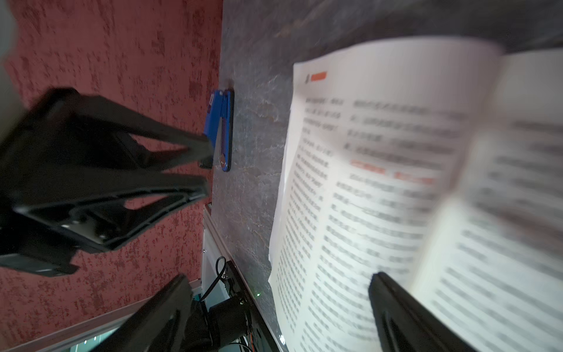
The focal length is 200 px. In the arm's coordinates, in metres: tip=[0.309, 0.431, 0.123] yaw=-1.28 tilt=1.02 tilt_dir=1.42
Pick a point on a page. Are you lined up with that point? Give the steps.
Page: at (489, 282)
Where the gripper would land if it went straight down: (392, 236)
Error right in the picture ≈ 0.054 m
Error up in the picture ≈ -0.008 m
Picture right, in the arm's axes = (cos(yaw), sin(yaw)) = (cos(-1.28), sin(-1.28)) = (0.287, -0.958)
Picture up, in the arm's axes = (-sin(yaw), cos(yaw)) = (0.958, 0.287)
Move = error right × picture right + error up × picture up = 0.054 × (0.287, -0.958) + (-0.008) × (0.958, 0.287) = (0.008, -0.054) m
Target = tip + move = (0.309, 0.431) + (0.008, -0.054) = (0.317, 0.377) m
Length of the move = √(0.008² + (-0.054)²) = 0.055 m
Lined up (within 0.02 m)? 0.055 ≥ 0.02, so no
